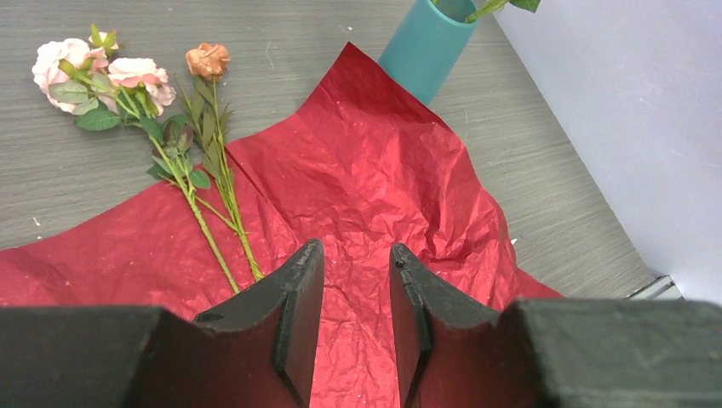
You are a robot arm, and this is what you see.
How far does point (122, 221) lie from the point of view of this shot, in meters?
about 0.390 m
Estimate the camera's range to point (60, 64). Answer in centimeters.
about 38.4 cm
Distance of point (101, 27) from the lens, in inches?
about 18.7 in
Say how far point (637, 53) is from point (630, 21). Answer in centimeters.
about 5.6 cm
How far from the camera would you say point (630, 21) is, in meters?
about 0.629 m
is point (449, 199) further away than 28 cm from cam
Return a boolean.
true
